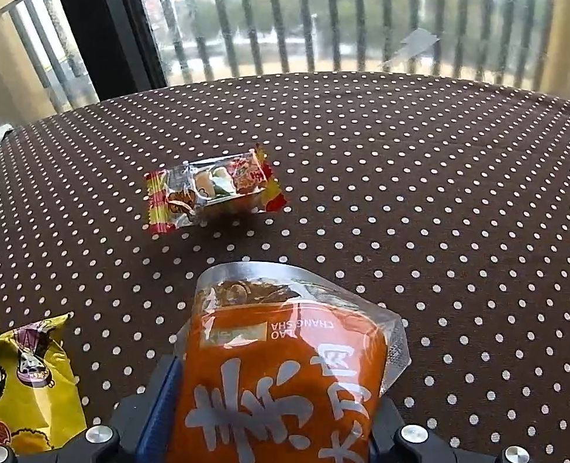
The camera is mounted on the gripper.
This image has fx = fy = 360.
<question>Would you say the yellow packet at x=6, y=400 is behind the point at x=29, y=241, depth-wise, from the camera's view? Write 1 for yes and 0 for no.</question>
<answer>0</answer>
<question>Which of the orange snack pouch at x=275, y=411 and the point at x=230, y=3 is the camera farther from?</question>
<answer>the point at x=230, y=3</answer>
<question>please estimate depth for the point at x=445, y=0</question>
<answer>roughly 37.9 cm</answer>
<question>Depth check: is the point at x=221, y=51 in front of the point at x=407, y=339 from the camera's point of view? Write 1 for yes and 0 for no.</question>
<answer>0</answer>
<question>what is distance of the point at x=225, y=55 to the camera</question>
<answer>roughly 46.8 cm</answer>
